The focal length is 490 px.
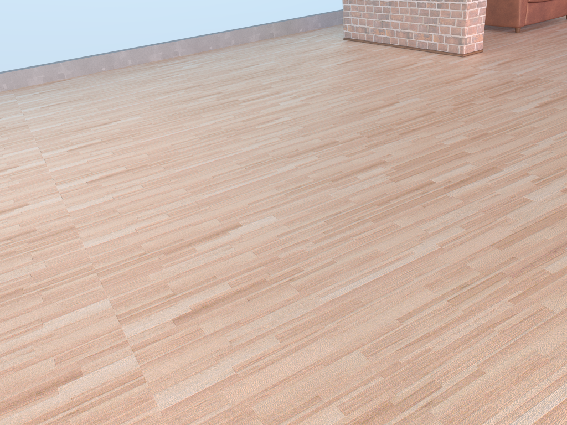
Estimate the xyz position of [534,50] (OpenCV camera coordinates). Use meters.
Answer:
(1.78, -1.15, 3.48)

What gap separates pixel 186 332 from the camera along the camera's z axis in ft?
4.00

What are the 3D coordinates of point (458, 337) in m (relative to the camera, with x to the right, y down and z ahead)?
(0.40, 0.28, 1.11)

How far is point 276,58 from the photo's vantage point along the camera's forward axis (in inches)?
163

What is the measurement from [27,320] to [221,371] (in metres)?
0.60

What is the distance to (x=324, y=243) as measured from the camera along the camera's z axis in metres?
1.52

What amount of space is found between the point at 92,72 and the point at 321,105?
8.34ft

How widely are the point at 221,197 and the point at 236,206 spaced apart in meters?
0.11

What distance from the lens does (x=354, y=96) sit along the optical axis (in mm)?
2909

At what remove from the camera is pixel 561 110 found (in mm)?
2346

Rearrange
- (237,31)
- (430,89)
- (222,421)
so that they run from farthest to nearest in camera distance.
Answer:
1. (237,31)
2. (430,89)
3. (222,421)

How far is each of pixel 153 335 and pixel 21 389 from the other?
0.30 m

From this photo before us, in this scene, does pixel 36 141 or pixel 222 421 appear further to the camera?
pixel 36 141

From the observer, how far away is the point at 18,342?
1.25m

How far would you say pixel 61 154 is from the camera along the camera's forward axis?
2.50m

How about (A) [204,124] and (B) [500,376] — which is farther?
(A) [204,124]

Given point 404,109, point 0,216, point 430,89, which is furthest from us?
point 430,89

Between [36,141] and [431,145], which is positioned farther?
[36,141]

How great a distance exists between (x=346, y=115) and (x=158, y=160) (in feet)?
3.32

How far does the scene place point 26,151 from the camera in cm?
261

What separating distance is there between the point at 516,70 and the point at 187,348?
2.82m

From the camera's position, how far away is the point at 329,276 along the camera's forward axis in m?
1.37

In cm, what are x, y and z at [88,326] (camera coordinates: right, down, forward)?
(-51, 30, 128)
